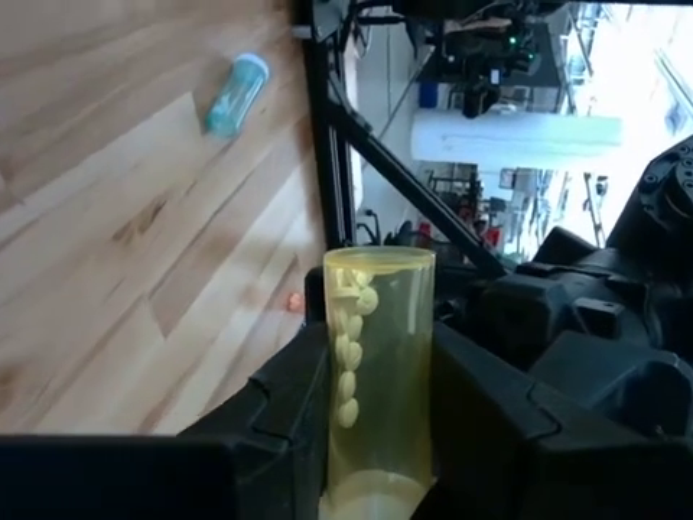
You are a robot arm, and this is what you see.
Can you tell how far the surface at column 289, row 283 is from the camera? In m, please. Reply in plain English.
I'd say 0.512 meters.
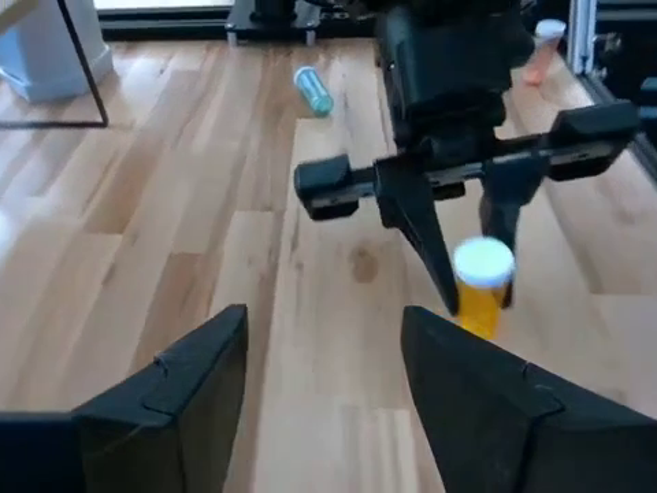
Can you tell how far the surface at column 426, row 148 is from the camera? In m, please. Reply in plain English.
I'd say 0.252 meters.
